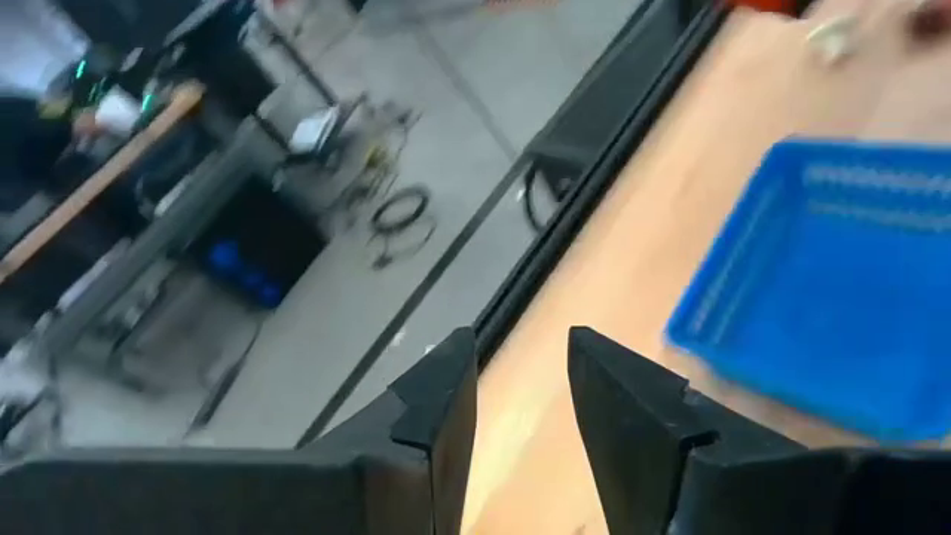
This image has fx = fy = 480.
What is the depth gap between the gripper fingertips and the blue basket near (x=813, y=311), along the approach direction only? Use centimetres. 15.5
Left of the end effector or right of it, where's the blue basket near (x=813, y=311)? right
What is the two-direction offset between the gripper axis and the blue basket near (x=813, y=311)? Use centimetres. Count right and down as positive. 18.2, 5.9
